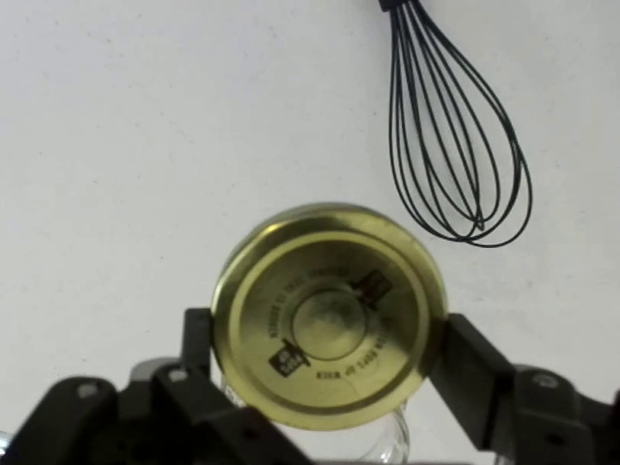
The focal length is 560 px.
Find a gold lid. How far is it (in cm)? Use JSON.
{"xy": [329, 298], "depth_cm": 15.6}
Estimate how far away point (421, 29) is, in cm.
30.6
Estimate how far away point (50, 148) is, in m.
0.340
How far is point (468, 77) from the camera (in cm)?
32.2
